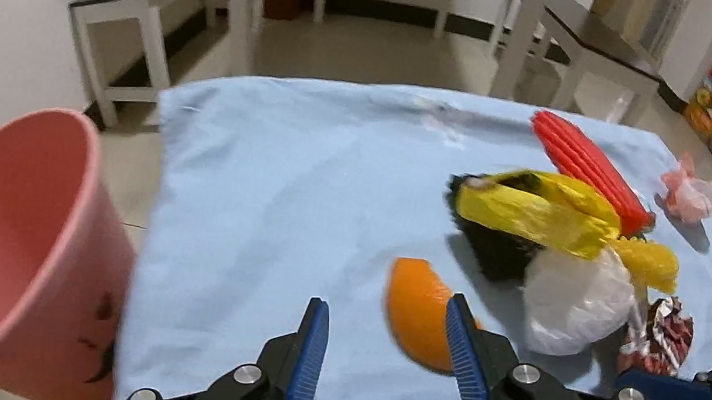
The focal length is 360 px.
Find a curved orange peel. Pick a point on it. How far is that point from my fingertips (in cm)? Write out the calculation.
Where the fingertips would meet: pixel (386, 307), depth ≈ 13.1 cm
Curved orange peel: pixel (421, 320), depth ≈ 16.6 cm
Forward = object depth − fingertip depth = 16.6 − 13.1 = 3.5 cm
Right of the fingertips ≈ 1.6 cm
Down from the fingertips ≈ 1.6 cm
Straight-line distance = √(forward² + right² + down²) = √(3.5² + 1.6² + 1.6²) = 4.2 cm
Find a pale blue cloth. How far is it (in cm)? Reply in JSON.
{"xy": [280, 202], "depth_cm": 21.3}
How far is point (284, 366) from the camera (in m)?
0.082
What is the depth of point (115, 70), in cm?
89.2
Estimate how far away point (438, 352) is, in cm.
16.3
